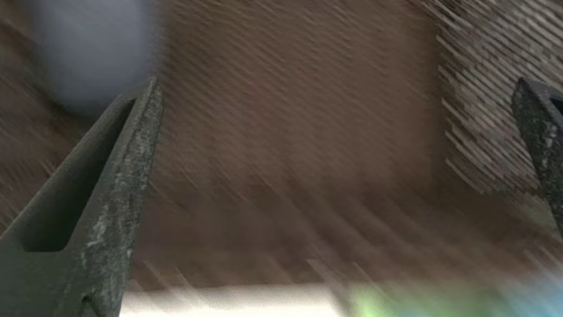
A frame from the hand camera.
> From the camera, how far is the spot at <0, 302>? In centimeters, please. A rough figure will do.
Maybe 7 cm.
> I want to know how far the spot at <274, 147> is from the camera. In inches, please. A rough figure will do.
Depth: 12 in.
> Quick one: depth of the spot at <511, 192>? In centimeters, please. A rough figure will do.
It's about 28 cm away.
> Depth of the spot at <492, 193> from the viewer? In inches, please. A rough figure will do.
That's 11 in.
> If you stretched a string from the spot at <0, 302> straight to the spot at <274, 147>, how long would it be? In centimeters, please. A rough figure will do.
Somewhere around 23 cm.
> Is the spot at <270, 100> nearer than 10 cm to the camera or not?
Nope.
